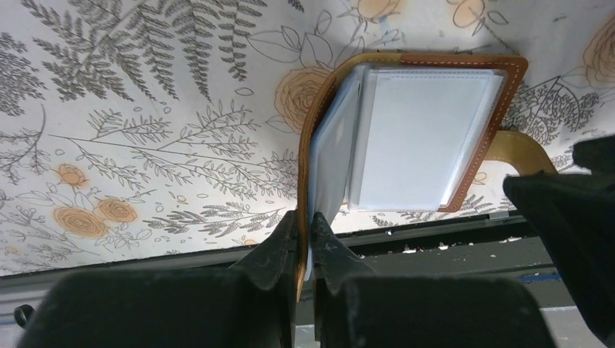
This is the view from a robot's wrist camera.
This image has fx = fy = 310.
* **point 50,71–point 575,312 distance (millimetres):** 463
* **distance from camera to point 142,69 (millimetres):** 157
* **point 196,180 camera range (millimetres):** 209
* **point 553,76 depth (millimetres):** 149
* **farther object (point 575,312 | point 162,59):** point 575,312
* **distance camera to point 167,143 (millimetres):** 188
